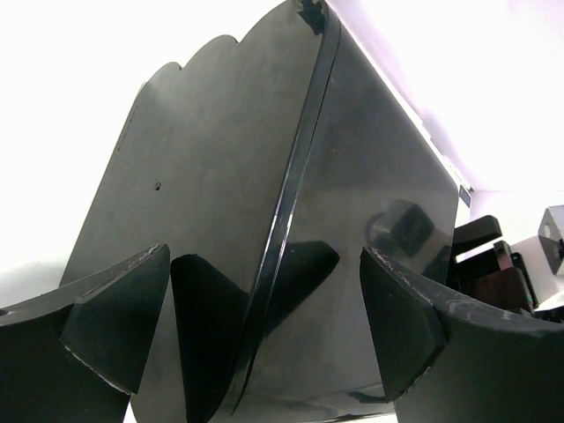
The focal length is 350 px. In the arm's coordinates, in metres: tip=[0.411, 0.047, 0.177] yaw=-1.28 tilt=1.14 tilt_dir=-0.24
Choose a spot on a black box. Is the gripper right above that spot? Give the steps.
Black box: at (221, 221)
Where the gripper would land: (262, 253)
Gap right in the picture ~ -0.024 m
Gap up in the picture ~ 0.013 m
Picture right, in the arm's axes = (cos(yaw), sin(yaw)) = (cos(-1.28), sin(-1.28)) = (0.287, -0.958)
Picture up, in the arm's axes = (-sin(yaw), cos(yaw)) = (0.958, 0.287)
Move = gap right * picture right + gap up * picture up = -0.024 * (0.287, -0.958) + 0.013 * (0.958, 0.287) = (0.006, 0.027) m
Goal = tip + move = (0.411, 0.047) + (0.006, 0.027) = (0.417, 0.074) m
Length of the move = sqrt(0.006**2 + 0.027**2) = 0.028 m
Lined up (within 0.02 m)? 0.028 >= 0.02, so no
